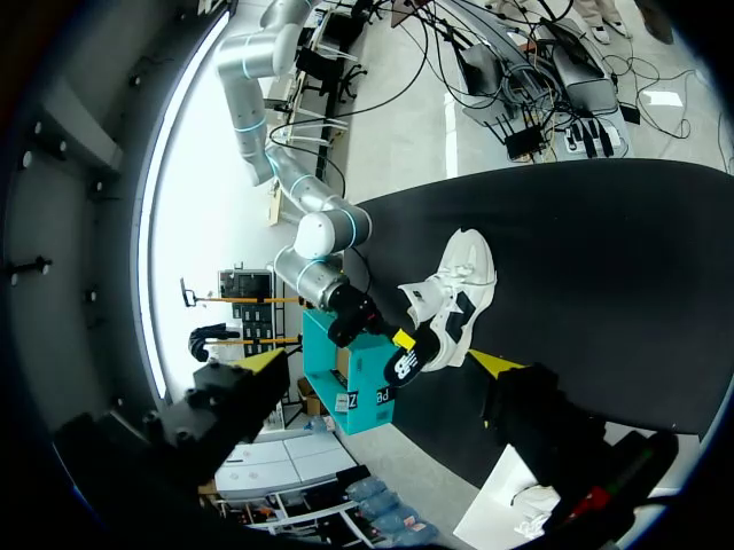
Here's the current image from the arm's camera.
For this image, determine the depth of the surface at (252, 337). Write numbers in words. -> Two hundred sixty-four centimetres
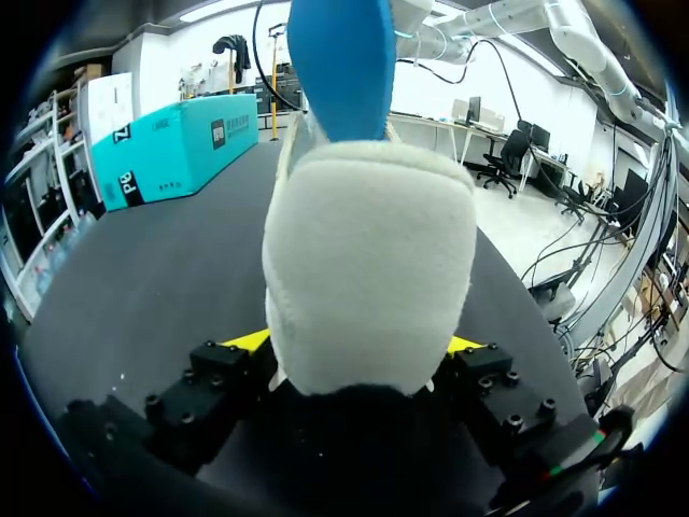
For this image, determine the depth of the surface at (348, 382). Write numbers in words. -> Six centimetres
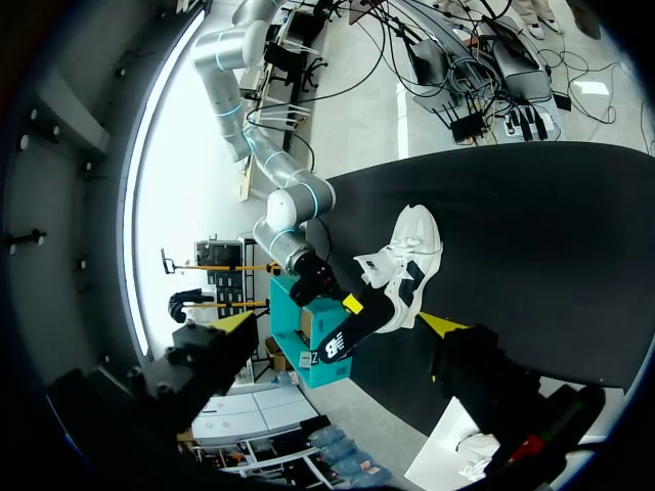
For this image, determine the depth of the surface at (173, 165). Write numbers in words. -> Two hundred forty centimetres
